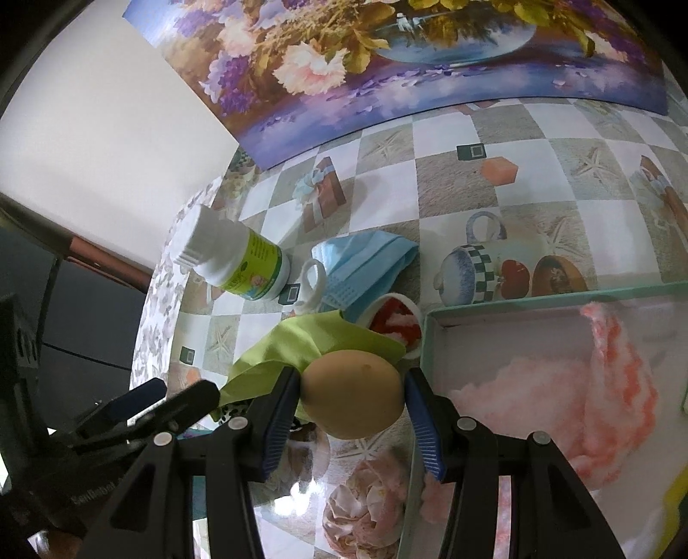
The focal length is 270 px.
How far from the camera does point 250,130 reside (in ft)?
0.915

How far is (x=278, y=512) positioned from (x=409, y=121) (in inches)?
15.59

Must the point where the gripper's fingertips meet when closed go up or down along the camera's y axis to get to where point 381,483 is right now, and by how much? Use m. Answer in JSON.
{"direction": "down", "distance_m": 0.064}

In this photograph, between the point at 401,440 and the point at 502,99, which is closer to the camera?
the point at 401,440

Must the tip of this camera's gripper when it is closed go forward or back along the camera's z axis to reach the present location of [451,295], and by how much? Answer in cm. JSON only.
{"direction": "forward", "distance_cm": 2.8}

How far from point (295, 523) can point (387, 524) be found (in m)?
0.108

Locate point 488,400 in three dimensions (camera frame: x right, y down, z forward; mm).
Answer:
(76, 53, 123)

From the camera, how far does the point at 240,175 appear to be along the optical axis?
0.361 m

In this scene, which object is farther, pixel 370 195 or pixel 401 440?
pixel 370 195

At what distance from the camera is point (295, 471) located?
173 millimetres

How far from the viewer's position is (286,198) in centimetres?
28.5

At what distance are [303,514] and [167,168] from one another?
68.1cm

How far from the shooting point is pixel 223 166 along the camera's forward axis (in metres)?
0.445

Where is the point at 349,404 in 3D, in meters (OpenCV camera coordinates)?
(0.001, 0.045, 0.112)

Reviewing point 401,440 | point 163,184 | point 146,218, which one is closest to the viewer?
point 401,440

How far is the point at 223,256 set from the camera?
18.1 cm

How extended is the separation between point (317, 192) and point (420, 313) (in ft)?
0.571

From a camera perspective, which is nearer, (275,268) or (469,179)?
(469,179)

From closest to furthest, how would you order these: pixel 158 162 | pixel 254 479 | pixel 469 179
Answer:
1. pixel 254 479
2. pixel 469 179
3. pixel 158 162

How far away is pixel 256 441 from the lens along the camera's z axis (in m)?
0.070

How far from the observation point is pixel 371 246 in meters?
0.171

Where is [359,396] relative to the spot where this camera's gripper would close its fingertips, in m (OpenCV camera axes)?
(0.004, 0.005, -0.018)

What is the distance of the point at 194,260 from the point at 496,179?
0.231 m

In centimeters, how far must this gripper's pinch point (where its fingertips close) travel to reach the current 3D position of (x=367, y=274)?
6.2

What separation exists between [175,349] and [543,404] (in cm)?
37.2

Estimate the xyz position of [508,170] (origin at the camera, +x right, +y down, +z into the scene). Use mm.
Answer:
(121, -100, 154)

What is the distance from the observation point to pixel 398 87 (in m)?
0.202
